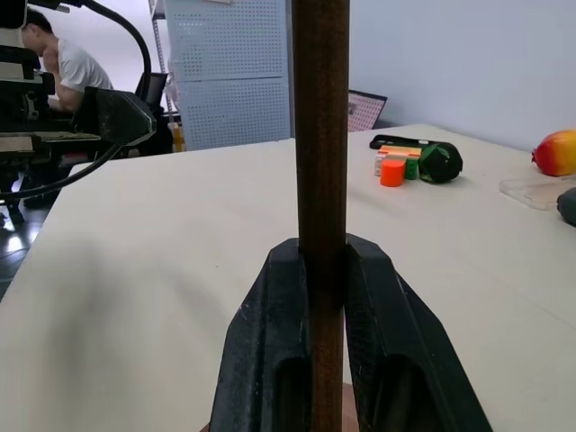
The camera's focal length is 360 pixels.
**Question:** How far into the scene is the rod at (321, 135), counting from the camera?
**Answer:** About 7.7 cm.

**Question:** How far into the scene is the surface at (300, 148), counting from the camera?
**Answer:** About 8.0 cm.

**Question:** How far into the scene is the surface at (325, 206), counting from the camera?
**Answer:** About 8.1 cm.

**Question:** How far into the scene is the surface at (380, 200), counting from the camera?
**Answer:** About 46.6 cm.

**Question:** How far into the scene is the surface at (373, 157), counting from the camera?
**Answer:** About 63.2 cm.

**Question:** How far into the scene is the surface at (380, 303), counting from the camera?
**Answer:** About 6.8 cm.

